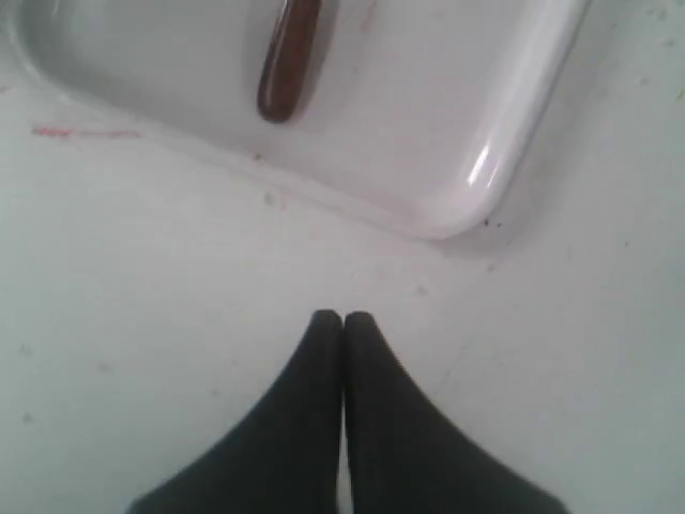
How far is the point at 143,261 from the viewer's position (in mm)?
215

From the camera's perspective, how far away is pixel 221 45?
0.21m

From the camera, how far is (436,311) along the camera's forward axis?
0.749 feet

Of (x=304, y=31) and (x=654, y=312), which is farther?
(x=654, y=312)

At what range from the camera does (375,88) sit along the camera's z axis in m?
0.22

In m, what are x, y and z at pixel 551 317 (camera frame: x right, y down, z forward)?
(0.093, 0.037, 0.234)

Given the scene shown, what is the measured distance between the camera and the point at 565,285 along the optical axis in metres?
0.23

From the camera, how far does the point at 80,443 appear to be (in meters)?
0.22

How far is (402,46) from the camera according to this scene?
22.0cm

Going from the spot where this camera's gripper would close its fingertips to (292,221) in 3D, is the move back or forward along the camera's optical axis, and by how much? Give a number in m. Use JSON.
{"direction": "forward", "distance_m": 0.100}

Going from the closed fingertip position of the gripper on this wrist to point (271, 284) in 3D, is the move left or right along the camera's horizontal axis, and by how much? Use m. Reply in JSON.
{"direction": "left", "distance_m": 0.029}

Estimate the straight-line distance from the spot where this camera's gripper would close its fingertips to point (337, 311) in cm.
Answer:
10.4

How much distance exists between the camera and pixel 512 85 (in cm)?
22.5

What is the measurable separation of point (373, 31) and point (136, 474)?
207 mm

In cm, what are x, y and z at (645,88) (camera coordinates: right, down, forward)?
(13.3, -6.3, 23.3)

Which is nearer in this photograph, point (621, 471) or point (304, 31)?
point (304, 31)

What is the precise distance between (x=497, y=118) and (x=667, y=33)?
8.6cm

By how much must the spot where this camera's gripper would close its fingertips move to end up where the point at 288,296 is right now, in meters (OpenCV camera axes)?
(-0.022, -0.005, 0.101)

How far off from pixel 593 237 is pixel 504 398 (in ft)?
0.27

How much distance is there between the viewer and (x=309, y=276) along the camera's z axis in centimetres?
22.2

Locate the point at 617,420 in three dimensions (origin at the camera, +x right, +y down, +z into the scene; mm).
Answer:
(124, 84, 239)

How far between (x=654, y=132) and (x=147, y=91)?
0.709ft

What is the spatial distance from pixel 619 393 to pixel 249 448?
8.68 inches

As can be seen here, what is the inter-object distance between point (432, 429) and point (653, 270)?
205mm
